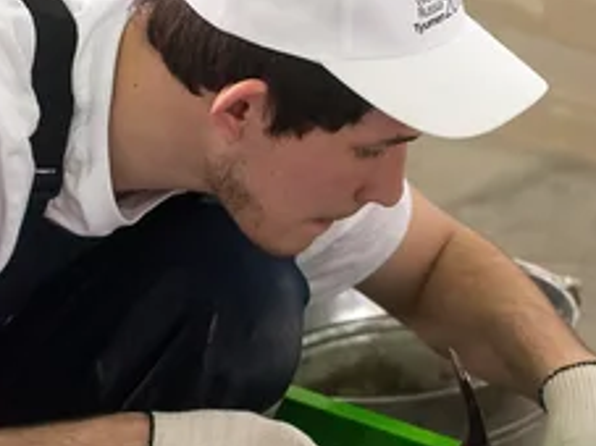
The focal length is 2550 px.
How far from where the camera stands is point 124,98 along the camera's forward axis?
7.76 feet

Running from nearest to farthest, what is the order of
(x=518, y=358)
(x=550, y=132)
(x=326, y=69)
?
1. (x=326, y=69)
2. (x=518, y=358)
3. (x=550, y=132)

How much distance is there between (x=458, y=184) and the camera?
4.58m

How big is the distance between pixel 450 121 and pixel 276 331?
18.1 inches

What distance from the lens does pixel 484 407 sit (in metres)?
2.95

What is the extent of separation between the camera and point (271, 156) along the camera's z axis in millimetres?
2302

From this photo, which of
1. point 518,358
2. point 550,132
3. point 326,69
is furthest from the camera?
point 550,132

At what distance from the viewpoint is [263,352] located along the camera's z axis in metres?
2.61

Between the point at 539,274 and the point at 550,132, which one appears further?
the point at 550,132

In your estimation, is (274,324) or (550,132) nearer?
(274,324)

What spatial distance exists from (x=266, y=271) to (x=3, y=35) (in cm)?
43

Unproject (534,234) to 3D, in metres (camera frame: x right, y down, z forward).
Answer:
(0.40, 0.02, 4.32)

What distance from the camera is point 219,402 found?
8.52 ft

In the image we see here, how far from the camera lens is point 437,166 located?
4.67 metres

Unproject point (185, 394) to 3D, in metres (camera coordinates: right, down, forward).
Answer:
(-0.12, 0.18, 2.60)

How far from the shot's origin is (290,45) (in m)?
2.24

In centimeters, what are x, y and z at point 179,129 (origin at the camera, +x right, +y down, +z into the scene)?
(-11, -9, 235)

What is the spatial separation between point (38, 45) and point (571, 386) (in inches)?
26.2

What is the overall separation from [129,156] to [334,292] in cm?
48

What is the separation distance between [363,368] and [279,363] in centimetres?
56

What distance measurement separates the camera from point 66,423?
238 centimetres

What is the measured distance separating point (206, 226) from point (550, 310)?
390 millimetres
